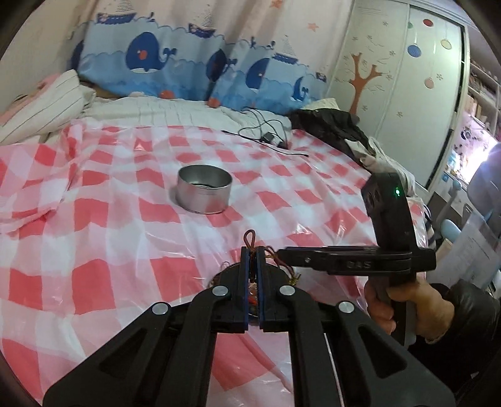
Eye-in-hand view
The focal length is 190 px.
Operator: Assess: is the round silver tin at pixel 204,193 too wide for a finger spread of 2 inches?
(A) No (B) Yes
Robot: B
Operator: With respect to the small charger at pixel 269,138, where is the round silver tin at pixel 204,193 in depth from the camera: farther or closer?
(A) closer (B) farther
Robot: A
